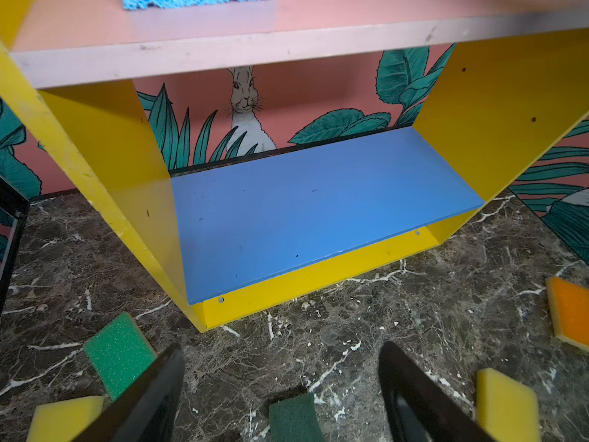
Would the bright green sponge at column 121, row 352 mostly fit inside a crop of the image's left half?
Yes.
If a laser dot intended for the dark green sponge at column 292, row 413 fell on the bright green sponge at column 121, row 352, would the dot be off to the left or right of where it should be?
Left.
